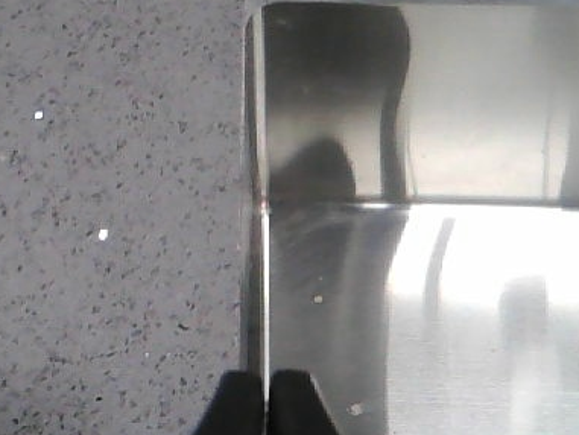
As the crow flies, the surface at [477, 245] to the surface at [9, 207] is 37.7 cm.
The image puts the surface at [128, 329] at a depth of 26.6 cm.
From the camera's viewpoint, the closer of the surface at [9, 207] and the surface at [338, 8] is the surface at [9, 207].
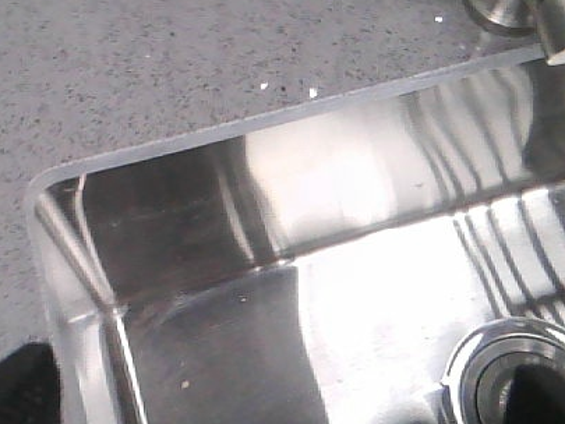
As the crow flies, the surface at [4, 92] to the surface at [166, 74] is 8.7 cm.
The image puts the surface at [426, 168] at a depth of 47.3 cm.
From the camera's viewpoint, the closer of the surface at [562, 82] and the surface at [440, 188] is the surface at [562, 82].
